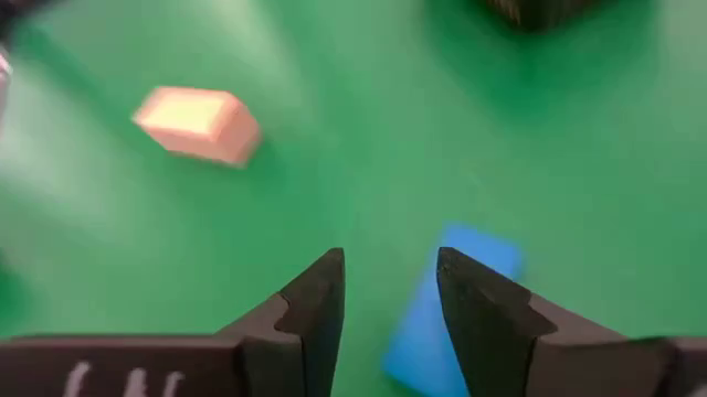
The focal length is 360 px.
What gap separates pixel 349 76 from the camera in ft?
0.740

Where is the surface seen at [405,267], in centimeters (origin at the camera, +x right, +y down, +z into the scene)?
(2.1, 2.9, 14.9)

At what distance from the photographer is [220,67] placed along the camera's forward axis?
0.899ft

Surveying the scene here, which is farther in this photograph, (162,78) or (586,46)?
(162,78)

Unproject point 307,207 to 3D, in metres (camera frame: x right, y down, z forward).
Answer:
(-0.024, 0.004, 0.181)

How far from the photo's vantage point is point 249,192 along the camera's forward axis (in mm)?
198

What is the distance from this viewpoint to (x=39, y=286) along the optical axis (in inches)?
8.07

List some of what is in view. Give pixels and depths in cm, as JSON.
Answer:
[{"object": "block", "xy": [429, 333], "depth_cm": 12.4}]

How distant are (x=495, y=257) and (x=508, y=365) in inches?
2.77

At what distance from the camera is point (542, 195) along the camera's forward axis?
149 millimetres

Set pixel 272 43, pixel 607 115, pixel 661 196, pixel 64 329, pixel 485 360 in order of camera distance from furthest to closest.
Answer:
1. pixel 272 43
2. pixel 64 329
3. pixel 607 115
4. pixel 661 196
5. pixel 485 360

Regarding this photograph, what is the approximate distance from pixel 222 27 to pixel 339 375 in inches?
11.75

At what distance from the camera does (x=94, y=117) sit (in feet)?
0.949

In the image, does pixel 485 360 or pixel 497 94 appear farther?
pixel 497 94

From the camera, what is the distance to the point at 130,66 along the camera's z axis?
316 millimetres

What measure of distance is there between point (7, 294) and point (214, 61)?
0.670 ft

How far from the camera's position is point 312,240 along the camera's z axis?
169mm
